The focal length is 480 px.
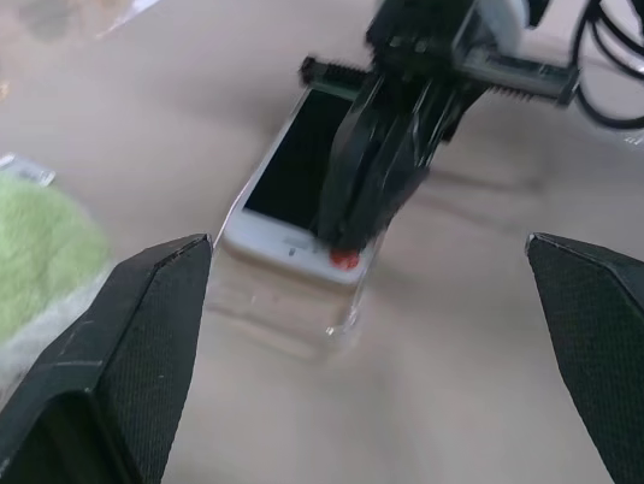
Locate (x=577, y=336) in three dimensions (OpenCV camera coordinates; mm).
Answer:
(44, 16, 82)

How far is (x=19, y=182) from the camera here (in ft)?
0.53

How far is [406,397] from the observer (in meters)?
0.15

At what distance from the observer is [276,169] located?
0.20 m

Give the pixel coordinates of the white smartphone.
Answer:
(294, 187)

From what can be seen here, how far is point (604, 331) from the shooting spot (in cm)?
7.4

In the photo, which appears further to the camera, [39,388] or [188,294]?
[188,294]

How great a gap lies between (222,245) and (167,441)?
0.355 feet

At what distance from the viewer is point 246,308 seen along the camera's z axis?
16.2 centimetres

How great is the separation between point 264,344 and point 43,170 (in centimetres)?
11.7

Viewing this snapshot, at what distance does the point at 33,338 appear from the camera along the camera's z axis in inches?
5.45

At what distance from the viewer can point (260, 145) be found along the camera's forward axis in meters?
0.22

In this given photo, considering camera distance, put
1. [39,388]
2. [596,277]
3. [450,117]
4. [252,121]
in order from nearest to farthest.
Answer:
[39,388] → [596,277] → [450,117] → [252,121]

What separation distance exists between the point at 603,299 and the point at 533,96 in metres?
0.10

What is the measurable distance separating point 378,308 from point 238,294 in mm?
49

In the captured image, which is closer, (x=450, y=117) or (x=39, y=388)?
(x=39, y=388)

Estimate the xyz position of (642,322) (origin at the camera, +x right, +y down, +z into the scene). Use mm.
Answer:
(45, 11, 65)

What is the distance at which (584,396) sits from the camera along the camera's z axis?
0.08 m
